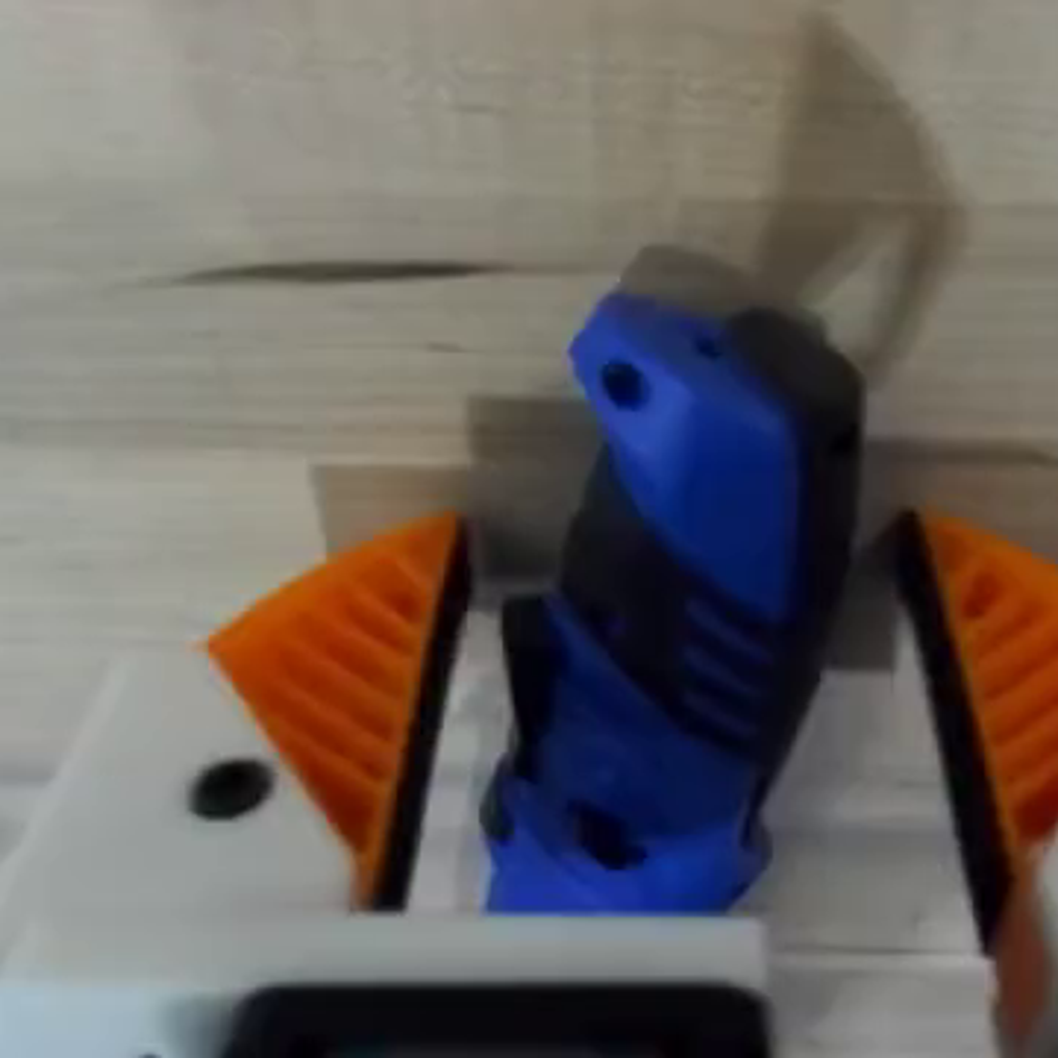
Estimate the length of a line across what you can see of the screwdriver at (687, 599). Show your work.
Actual span ≈ 4.4 cm
Edges: (556, 575), (830, 625)
Span in the image = √((830 - 556)² + (625 - 575)²) = 279 px
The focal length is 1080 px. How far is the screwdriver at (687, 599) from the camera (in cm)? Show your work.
Depth = focal length · actual span / span in the image = 1080 · 4.4 / 279 = 17.0 cm
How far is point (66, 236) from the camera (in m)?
0.18
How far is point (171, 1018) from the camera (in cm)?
9.0
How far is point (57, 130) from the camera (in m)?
0.17
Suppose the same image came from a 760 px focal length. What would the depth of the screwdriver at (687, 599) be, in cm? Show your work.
Depth = focal length · actual span / span in the image = 760 · 4.4 / 279 = 12.0 cm
